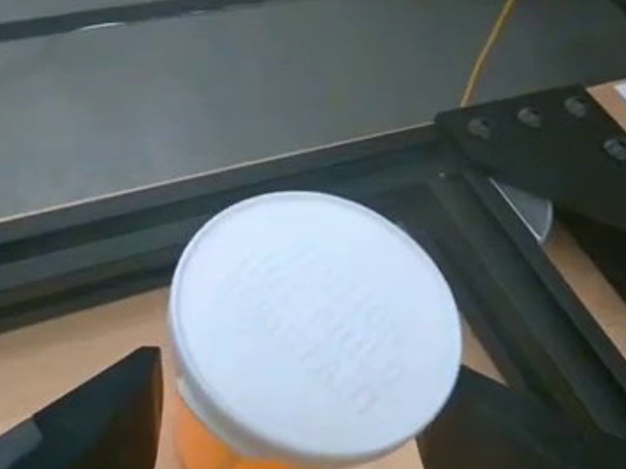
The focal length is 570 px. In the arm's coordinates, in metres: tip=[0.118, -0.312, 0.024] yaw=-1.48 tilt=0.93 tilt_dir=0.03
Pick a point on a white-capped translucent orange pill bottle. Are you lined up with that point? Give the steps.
White-capped translucent orange pill bottle: at (312, 362)
Where the gripper would land if lowered straight down: (288, 383)
Offset right in the picture ≈ -0.003 m
Offset up in the picture ≈ -0.010 m (measured parallel to the ground, though from here the point appears above the landing spot)
Picture right, in the arm's axes = (cos(yaw), sin(yaw)) = (cos(-1.48), sin(-1.48)) = (0.091, -0.996)
Picture up, in the arm's axes = (-sin(yaw), cos(yaw)) = (0.996, 0.091)
Move = offset right * picture right + offset up * picture up = -0.003 * (0.091, -0.996) + (-0.010) * (0.996, 0.091) = (-0.010, 0.002) m
Goal = tip + move = (0.118, -0.312) + (-0.010, 0.002) = (0.108, -0.310) m
Length of the move = sqrt((-0.010)^2 + 0.002^2) = 0.010 m
Lined up (within 0.02 m)? 0.010 < 0.02, so yes
